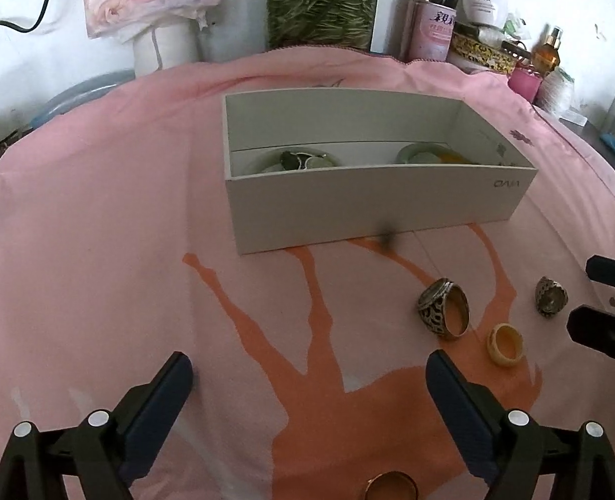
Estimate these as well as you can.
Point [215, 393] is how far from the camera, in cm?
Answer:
Approximately 10.7 centimeters
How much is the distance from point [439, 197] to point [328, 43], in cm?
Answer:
Approximately 22.9 centimeters
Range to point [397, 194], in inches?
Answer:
Approximately 5.6 inches
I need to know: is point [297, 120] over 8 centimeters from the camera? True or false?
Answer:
True
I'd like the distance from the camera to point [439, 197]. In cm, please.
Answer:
Approximately 15.0 centimeters
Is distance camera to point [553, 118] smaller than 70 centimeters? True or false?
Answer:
True
